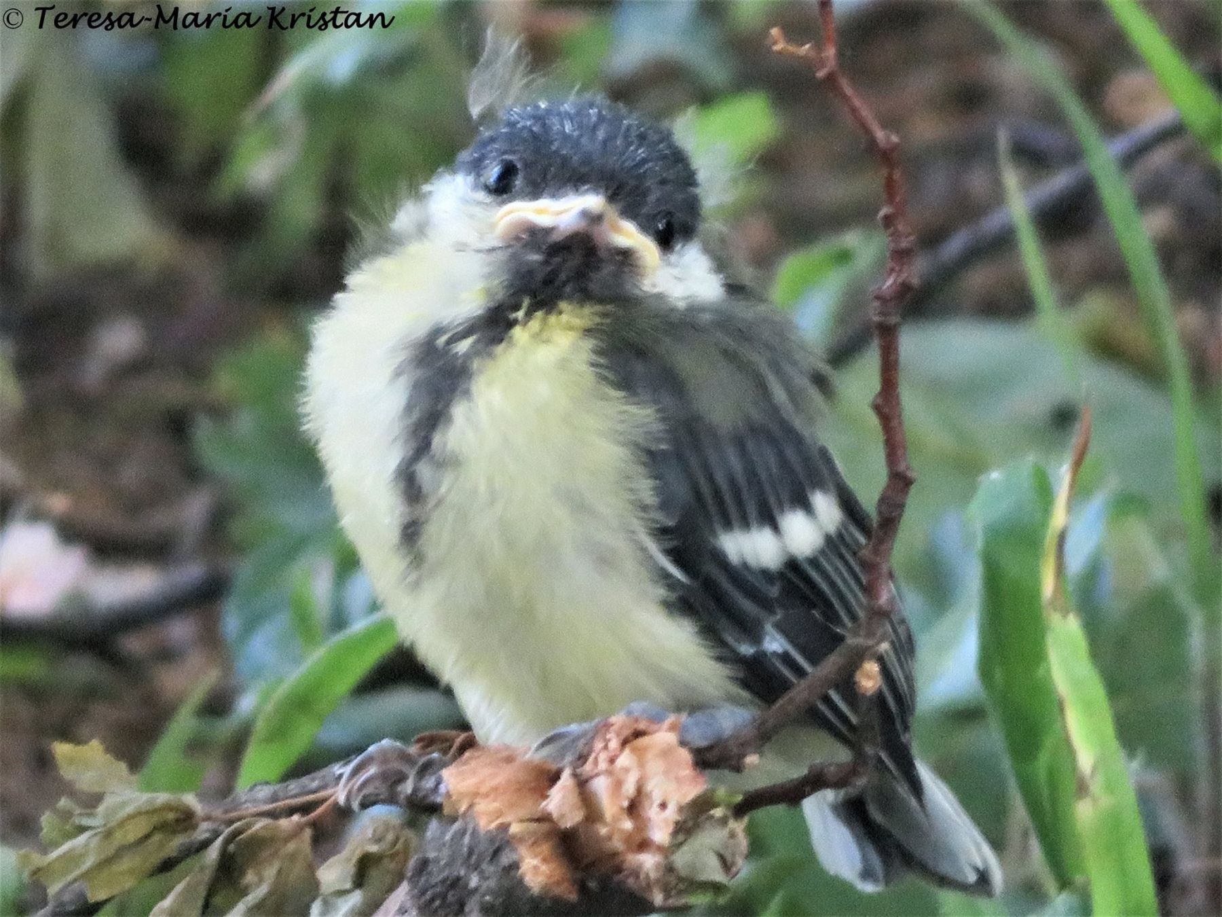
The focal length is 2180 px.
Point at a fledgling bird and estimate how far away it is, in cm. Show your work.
Location: (611, 472)
Edges: (421, 197), (892, 875)
Apparent size = √((892 - 421)² + (875 - 197)²) = 826 px
Actual size ≈ 7.7 cm
Depth = focal length · actual size / apparent size = 2180 · 7.7 / 826 = 20.3 cm
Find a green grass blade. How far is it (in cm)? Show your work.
Location: (1026, 658)
Edges: (1001, 471), (1060, 889)
Apparent size = √((1060 - 1001)² + (889 - 471)²) = 422 px
Actual size ≈ 4.0 cm
Depth = focal length · actual size / apparent size = 2180 · 4.0 / 422 = 20.7 cm
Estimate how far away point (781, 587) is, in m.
0.205
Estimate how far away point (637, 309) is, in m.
0.205
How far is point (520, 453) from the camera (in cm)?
18.9
